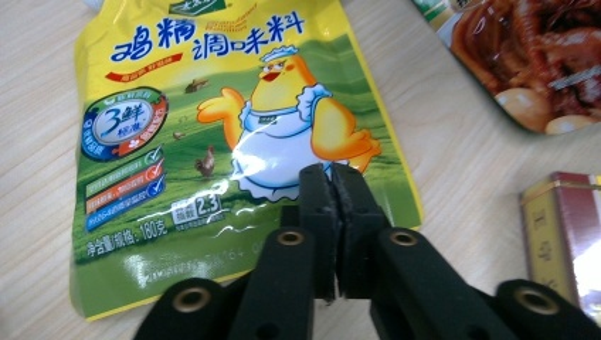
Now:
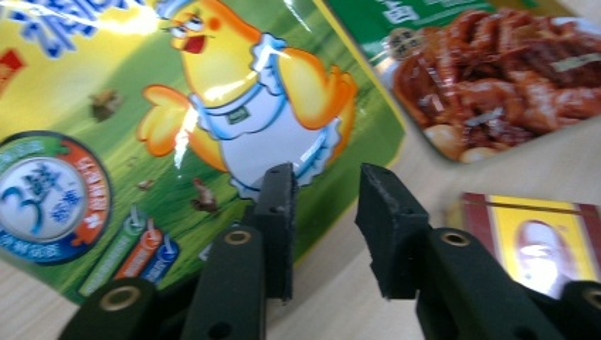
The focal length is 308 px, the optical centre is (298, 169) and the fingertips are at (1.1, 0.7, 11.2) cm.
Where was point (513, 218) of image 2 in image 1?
out of view
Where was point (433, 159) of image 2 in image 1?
[505, 131]
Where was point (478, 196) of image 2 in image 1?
[579, 176]
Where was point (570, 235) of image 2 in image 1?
out of view
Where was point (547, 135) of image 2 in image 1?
out of view
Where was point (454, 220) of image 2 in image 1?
[537, 206]
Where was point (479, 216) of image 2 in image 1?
[579, 201]
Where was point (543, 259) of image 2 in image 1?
out of view
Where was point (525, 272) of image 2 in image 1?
out of view
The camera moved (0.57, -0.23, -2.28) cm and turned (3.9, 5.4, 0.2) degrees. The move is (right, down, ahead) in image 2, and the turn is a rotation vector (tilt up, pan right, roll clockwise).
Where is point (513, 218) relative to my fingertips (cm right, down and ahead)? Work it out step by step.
Same point in image 1: out of view, so can't triangulate
Depth by eye ≈ 13.0 cm
Right of the camera = (x − centre x) × depth ÷ focal length = (513 − 298) × 13.0 ÷ 308 = 9.1 cm
Down from the camera = (y − centre y) × depth ÷ focal length = (218 − 169) × 13.0 ÷ 308 = 2.1 cm
From the fingertips = (right, down, depth) − fingertips = (9.1, 2.1, 13.0) − (1.1, 0.7, 11.2) = (8.0, 1.4, 1.8) cm
Between the fingers? no
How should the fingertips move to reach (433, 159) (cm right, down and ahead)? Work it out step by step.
Same point in image 1: (505, 131)
Lens distortion: small
Without the rotation = (505, 131) rotated by (-3.9, -5.4, -0.2) degrees = (464, 153)
Disparity in x = 464 − 433 = 31 px
Pixels from centre = 464 − 298 = 166 px
Depth = (focal length × move right − pixels from centre × move ahead) ÷ disparity = (308 × 0.57 − 166 × (-2.28)) ÷ 31 = (175.56 − (-378.48)) ÷ 31 = 554.04 ÷ 31 = 17.9 cm
Right of the camera = (x − centre x) × depth ÷ focal length = (433 − 298) × 17.9 ÷ 308 = 7.8 cm
Down from the camera = (y − centre y) × depth ÷ focal length = (159 − 169) × 17.9 ÷ 308 = -0.6 cm
From the fingertips = (right, down, depth) − fingertips = (7.8, -0.6, 17.9) − (1.1, 0.7, 11.2) = (6.7, -1.3, 6.7) cm
Between the fingers? no
